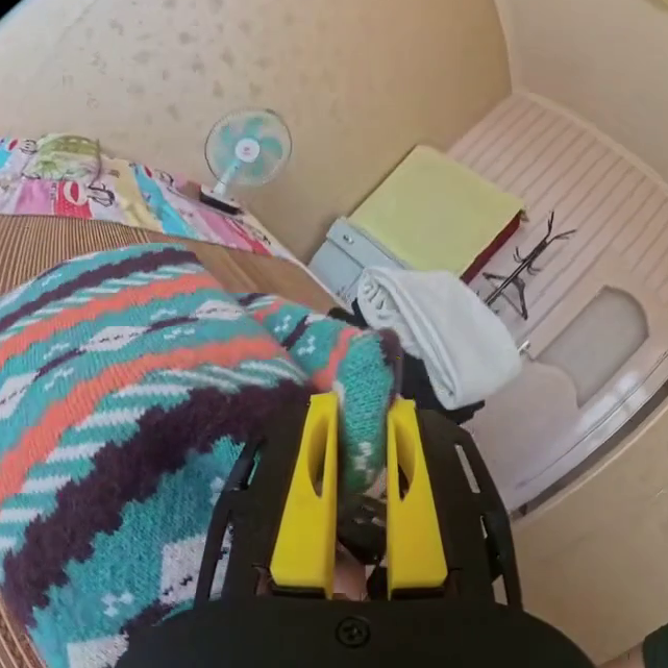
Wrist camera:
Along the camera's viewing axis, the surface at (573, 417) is 2.03 metres out.
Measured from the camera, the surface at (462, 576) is 0.05 metres away.
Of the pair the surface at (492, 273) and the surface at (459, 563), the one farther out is the surface at (492, 273).
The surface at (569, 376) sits 2.08 metres from the camera.
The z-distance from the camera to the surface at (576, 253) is 1.97 metres.
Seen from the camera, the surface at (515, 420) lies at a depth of 2.32 metres.
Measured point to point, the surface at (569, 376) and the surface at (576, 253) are 1.10 metres apart.
